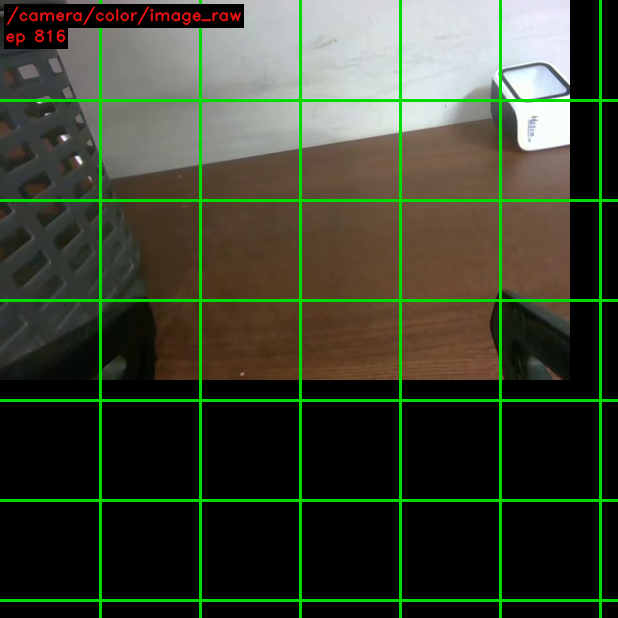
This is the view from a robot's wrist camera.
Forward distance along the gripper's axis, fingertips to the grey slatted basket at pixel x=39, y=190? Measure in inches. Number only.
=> 6.3
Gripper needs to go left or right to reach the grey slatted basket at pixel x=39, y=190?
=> left
